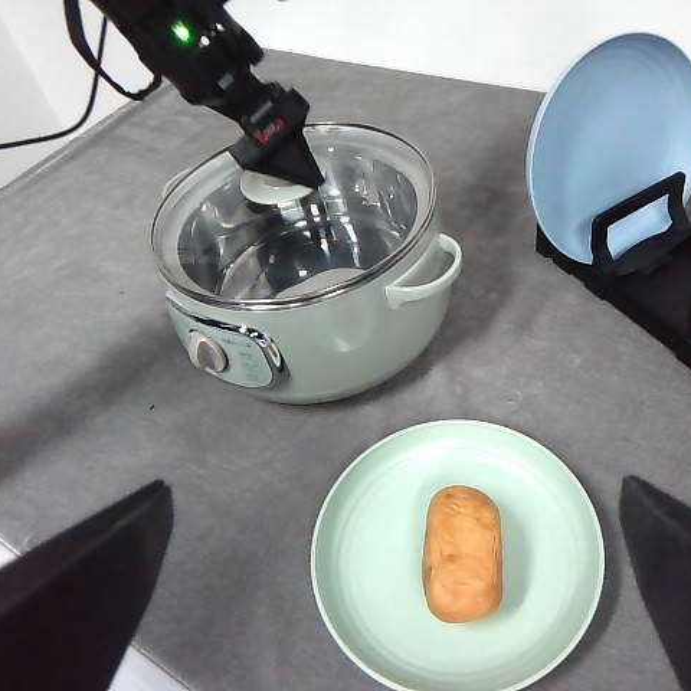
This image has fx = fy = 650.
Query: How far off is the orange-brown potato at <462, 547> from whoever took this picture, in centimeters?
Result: 41.5 cm
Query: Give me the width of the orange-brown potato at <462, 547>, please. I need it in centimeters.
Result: 5.0 cm
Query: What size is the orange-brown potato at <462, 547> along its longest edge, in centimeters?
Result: 8.7 cm
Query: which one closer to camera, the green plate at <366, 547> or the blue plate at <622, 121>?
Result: The green plate
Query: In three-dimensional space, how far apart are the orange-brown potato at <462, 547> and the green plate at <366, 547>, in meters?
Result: 0.088 m
